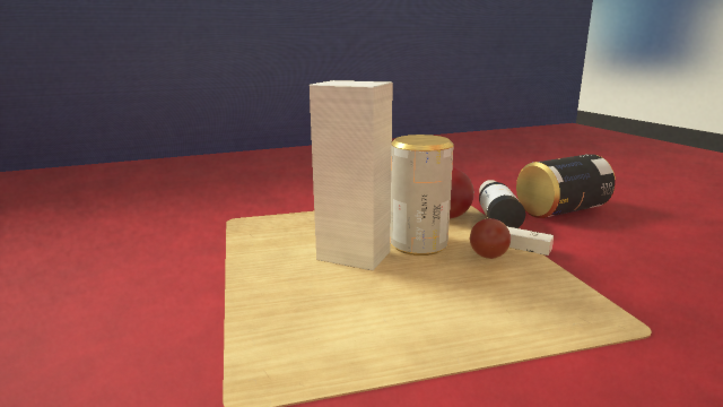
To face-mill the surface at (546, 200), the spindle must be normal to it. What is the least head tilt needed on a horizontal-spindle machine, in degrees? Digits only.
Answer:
0
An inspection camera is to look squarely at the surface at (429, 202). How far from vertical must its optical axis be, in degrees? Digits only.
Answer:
90
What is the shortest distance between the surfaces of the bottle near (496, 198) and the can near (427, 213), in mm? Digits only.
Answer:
63
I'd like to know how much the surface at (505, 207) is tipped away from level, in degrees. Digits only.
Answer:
90
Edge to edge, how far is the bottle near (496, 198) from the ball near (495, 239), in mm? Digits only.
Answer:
50
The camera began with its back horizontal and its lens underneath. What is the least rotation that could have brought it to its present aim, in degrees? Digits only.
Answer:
71
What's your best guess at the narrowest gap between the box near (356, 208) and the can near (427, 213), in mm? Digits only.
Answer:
6
